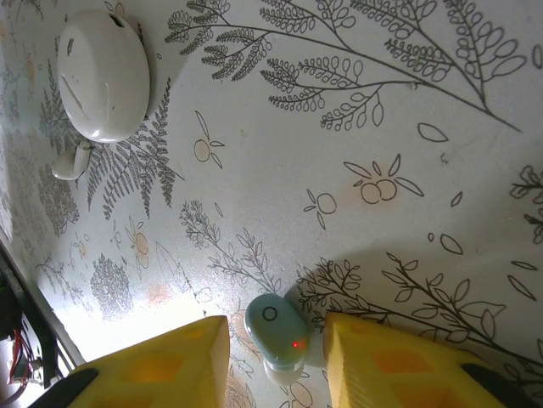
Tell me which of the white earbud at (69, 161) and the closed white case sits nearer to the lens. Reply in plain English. In the comparison between the white earbud at (69, 161) and the closed white case, the closer to the camera is the closed white case.
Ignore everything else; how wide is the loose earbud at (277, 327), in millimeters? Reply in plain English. The loose earbud at (277, 327) measures 15 mm across.
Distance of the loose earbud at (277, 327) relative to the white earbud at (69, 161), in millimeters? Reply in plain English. The real-world distance between the white earbud at (69, 161) and the loose earbud at (277, 327) is approximately 156 mm.
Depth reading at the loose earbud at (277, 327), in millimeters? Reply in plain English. The distance from the camera to the loose earbud at (277, 327) is 94 mm.
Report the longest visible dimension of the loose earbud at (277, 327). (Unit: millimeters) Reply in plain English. In real life, the loose earbud at (277, 327) is about 27 mm long.
